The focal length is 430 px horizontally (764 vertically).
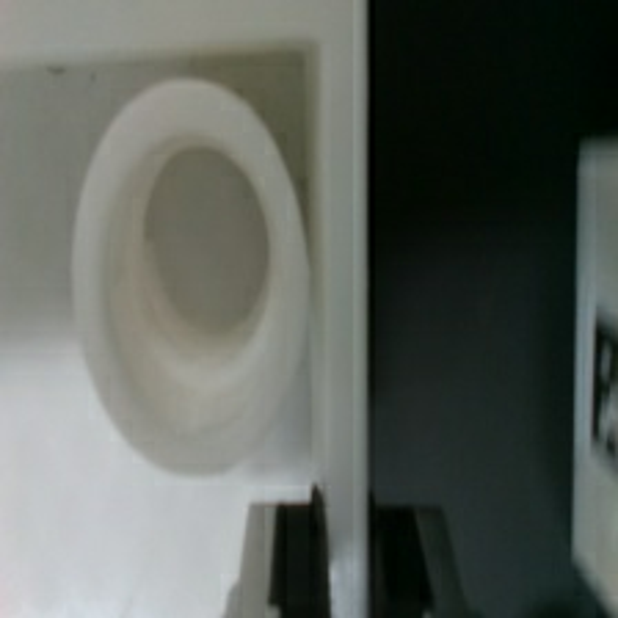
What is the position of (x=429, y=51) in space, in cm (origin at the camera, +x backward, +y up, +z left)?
(-10.9, 3.6, -2.9)

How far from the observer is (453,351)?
0.121 m

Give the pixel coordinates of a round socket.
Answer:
[188,263]

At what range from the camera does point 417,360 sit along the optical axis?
0.120 m

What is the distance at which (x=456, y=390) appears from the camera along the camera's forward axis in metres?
0.123

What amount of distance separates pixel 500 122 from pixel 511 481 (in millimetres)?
59

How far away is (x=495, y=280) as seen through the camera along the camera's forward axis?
0.390 feet

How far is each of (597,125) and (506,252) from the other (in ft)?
0.097

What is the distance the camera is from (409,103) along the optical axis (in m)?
0.111

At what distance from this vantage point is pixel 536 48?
11.2 centimetres

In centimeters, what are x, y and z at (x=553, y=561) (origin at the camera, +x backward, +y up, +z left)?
(-13.3, -4.4, -7.3)

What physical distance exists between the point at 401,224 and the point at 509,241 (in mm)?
30

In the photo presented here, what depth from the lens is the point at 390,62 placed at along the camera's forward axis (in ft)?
0.358

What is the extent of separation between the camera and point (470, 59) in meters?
0.110

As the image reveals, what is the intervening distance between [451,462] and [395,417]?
1.8 cm
